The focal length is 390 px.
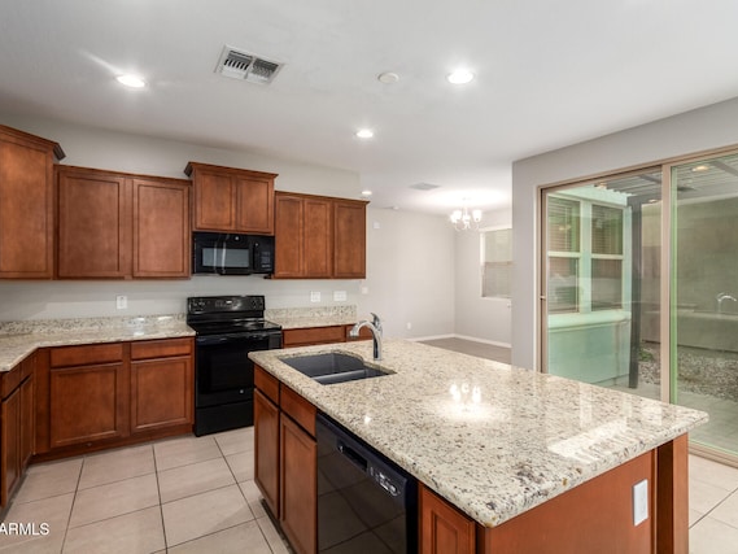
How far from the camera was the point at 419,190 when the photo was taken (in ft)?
19.0

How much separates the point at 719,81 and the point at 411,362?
2695 mm

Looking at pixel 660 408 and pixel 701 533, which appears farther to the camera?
pixel 701 533

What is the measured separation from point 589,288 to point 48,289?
494 cm

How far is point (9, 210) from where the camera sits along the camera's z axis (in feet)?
8.90

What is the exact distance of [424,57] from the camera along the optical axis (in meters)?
2.30

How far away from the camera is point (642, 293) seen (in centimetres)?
345

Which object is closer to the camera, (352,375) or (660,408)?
(660,408)

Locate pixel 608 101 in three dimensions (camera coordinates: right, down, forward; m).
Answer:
(1.75, -1.27, 2.85)

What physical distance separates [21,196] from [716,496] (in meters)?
5.06

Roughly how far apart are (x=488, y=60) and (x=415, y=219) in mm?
5444

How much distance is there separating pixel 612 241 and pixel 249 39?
11.5 feet

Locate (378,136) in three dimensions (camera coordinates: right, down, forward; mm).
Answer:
(85, -1286, 3613)

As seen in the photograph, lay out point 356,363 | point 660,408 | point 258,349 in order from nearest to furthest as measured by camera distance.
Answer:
point 660,408 < point 356,363 < point 258,349

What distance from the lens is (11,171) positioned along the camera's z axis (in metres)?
2.71

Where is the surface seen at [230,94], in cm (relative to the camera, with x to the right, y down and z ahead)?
(-97, -128, 276)

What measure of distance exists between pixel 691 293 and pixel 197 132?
435 cm

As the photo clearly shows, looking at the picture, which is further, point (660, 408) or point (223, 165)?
point (223, 165)

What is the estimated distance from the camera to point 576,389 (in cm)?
166

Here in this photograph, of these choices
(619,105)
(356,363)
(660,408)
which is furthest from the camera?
(619,105)

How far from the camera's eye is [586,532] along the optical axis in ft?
3.61

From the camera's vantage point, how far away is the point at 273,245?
13.1 feet

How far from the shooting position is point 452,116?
313 centimetres
